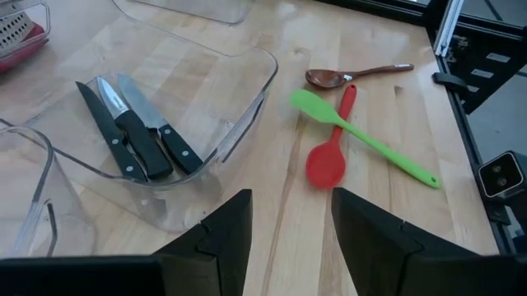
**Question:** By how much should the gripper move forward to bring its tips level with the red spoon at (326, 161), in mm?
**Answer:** 165 millimetres

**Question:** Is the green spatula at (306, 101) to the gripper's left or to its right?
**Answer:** Right

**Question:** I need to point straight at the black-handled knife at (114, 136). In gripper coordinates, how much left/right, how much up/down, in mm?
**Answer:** 164 millimetres to the left, then 23 millimetres down

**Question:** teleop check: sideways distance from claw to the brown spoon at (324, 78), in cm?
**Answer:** 7.3 centimetres to the right

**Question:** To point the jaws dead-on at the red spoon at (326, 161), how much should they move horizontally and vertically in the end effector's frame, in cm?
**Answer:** 5.4 centimetres to the right, then 5.2 centimetres down

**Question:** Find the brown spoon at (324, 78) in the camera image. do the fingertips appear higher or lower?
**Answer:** Lower

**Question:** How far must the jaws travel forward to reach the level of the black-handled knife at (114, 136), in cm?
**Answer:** 16.0 centimetres

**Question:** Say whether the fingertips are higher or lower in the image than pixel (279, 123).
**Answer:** Lower

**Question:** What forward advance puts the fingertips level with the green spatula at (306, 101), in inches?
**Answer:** 9.1 inches

